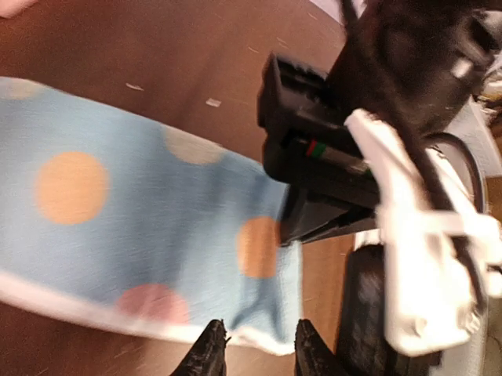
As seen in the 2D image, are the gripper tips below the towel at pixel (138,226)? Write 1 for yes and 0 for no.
1.

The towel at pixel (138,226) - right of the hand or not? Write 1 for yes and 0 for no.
0

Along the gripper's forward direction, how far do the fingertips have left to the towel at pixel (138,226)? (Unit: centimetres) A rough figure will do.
Approx. 6 centimetres.

